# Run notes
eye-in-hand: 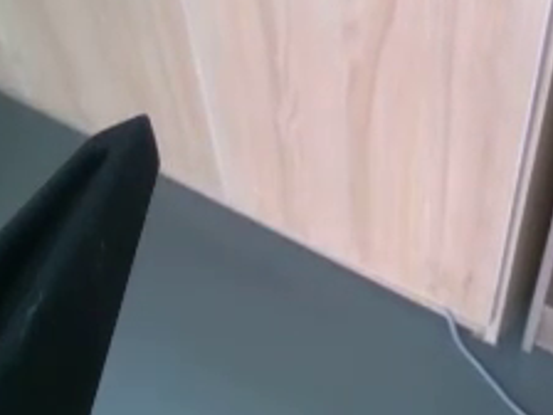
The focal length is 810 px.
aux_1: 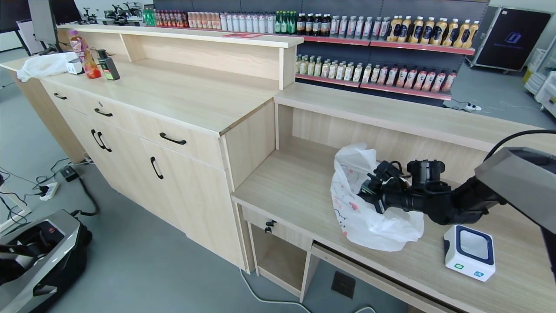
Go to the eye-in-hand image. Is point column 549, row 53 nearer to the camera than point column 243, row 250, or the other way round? Point column 549, row 53.
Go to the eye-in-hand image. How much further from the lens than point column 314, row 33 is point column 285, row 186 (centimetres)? 22.4 centimetres.
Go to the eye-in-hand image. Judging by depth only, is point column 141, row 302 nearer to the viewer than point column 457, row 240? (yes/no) No.
